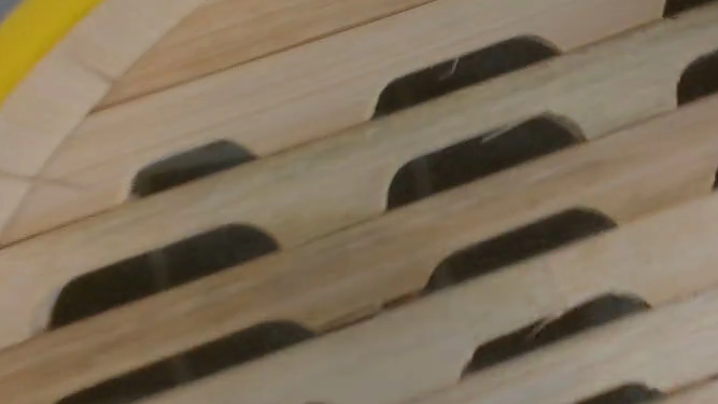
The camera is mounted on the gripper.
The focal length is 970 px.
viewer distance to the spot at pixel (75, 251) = 15.8 cm
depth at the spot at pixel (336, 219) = 16.0 cm
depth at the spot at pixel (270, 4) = 16.3 cm
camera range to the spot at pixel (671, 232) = 15.7 cm
